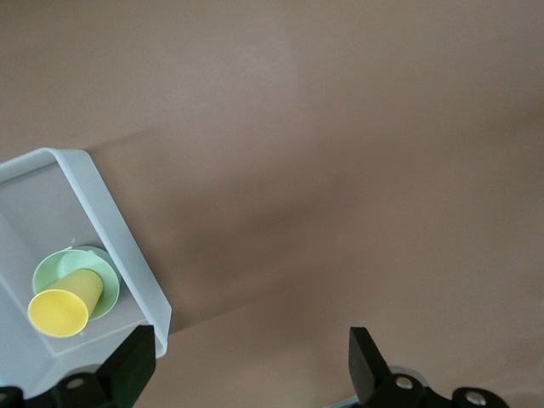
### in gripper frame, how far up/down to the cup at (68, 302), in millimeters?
94 down

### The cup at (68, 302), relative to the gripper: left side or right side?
left

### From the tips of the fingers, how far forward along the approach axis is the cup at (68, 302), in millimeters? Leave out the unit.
280

